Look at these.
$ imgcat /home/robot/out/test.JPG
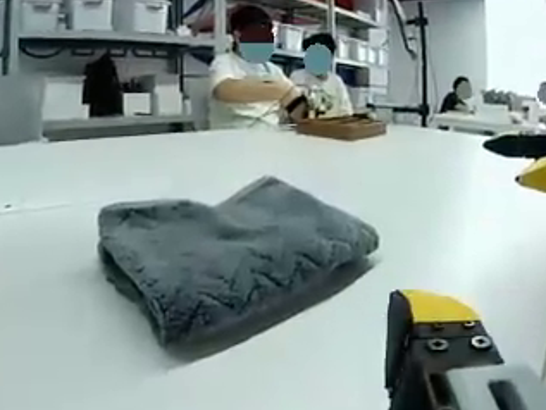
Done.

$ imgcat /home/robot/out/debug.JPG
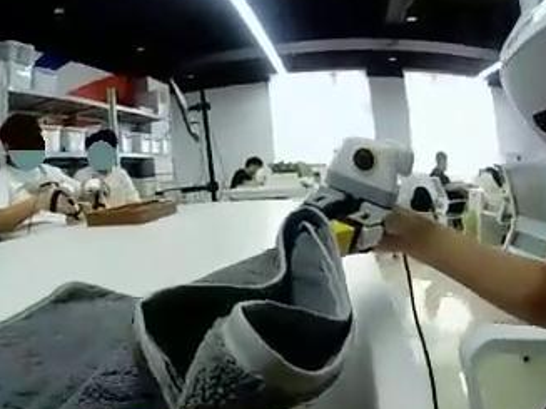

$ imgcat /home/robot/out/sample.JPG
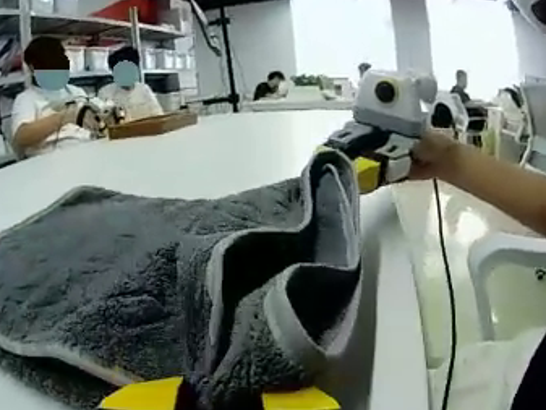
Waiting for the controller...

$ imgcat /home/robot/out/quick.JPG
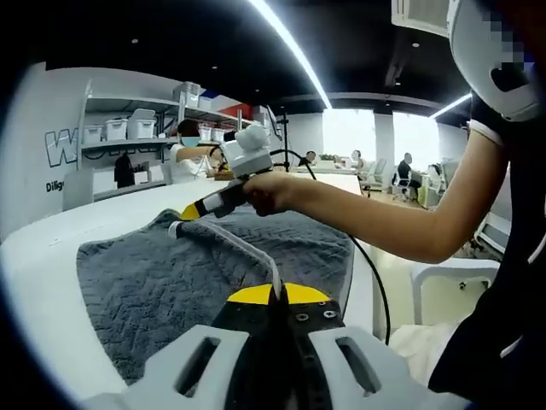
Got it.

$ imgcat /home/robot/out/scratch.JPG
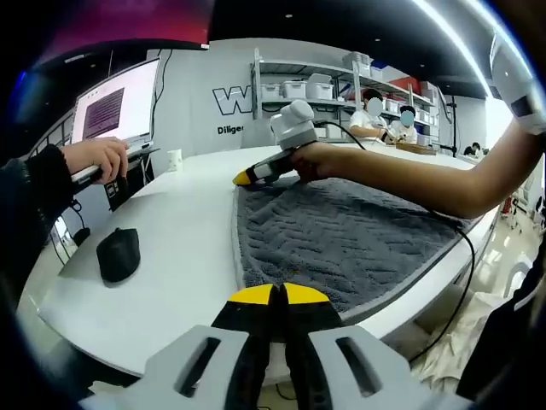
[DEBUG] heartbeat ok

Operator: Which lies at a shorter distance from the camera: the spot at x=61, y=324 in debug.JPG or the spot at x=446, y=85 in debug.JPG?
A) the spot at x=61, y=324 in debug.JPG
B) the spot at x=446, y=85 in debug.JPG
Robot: A
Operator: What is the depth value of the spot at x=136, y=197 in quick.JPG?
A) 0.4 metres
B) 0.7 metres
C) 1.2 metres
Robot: B
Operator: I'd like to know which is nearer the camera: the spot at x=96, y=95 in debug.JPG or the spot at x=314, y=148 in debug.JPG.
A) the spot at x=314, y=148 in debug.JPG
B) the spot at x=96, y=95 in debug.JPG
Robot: B
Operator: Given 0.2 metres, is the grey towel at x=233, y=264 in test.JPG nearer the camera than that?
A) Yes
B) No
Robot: B
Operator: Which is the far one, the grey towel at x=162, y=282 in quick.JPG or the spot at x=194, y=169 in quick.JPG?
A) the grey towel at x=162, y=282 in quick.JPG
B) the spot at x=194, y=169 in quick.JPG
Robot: B
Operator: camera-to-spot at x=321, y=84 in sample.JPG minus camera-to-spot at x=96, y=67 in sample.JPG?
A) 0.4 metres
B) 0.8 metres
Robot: B
